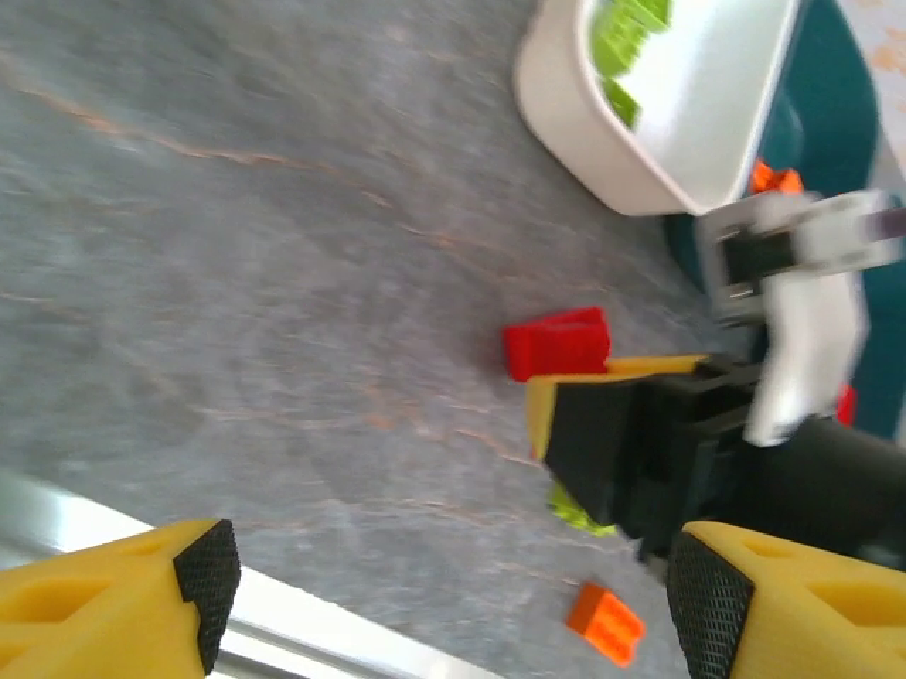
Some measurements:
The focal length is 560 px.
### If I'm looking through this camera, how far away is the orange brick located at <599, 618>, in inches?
13.7 inches

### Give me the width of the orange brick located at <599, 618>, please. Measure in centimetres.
3.2 centimetres

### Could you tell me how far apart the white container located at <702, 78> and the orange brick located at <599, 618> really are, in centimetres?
38.8 centimetres

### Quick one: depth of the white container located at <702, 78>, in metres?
0.411 metres

